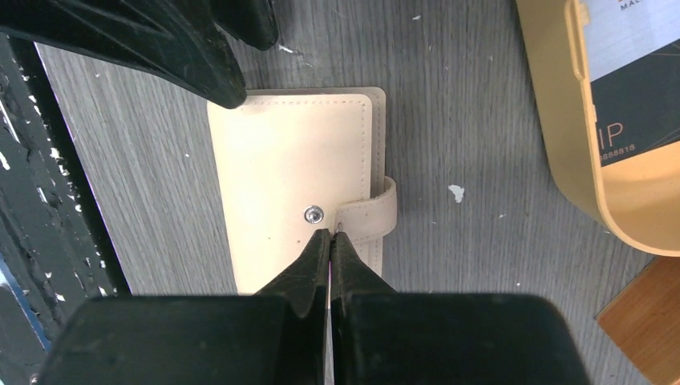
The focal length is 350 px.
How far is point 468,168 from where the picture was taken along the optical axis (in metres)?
0.168

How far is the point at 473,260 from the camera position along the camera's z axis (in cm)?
18.7

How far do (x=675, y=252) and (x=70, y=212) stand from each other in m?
0.281

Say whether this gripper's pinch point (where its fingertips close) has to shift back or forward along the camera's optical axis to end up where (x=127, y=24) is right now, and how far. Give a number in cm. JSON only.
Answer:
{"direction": "back", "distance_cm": 5.0}

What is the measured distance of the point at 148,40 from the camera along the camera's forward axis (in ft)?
0.340

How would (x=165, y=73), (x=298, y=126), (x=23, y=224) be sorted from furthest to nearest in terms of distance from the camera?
(x=23, y=224), (x=298, y=126), (x=165, y=73)

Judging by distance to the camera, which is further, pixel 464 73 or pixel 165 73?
pixel 464 73

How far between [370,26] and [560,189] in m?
0.112

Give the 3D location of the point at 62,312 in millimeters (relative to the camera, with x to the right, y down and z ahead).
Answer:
(-172, 73, 215)

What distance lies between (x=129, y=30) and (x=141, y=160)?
88mm

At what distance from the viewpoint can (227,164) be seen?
0.149 meters

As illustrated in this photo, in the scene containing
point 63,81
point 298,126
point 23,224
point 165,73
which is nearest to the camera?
point 165,73

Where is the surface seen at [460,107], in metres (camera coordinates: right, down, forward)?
(0.057, -0.041, 0.157)

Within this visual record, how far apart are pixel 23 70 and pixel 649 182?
0.976 ft

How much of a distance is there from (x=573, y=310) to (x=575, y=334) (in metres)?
0.019

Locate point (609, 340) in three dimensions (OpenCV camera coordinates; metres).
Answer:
(0.161, 0.085, 0.203)

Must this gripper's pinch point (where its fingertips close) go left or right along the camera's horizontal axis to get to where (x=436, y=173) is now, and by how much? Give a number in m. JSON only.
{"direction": "right", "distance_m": 0.052}

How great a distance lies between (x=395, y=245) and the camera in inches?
7.32

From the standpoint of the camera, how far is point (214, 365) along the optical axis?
0.097 ft

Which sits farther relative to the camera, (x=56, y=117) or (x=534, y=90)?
(x=56, y=117)

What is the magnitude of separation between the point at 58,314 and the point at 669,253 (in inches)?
12.53

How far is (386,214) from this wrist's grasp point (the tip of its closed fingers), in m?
0.028

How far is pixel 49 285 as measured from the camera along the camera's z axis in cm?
20.7

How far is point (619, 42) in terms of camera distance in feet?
0.448

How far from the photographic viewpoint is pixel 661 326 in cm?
16.5

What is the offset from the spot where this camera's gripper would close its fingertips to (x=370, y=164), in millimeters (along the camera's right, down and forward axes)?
(19, -32, 6)
